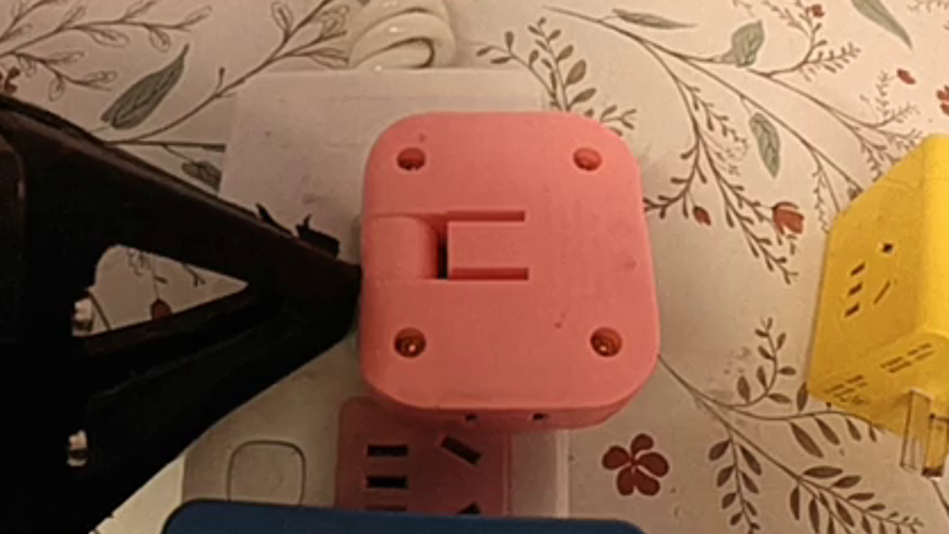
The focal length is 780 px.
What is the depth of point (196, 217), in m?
0.110
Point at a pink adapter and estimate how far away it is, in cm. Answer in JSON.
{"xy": [507, 307], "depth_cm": 13.7}
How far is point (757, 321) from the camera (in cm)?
20.1
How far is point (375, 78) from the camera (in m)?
0.175
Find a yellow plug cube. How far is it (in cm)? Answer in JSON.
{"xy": [947, 335], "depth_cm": 14.0}
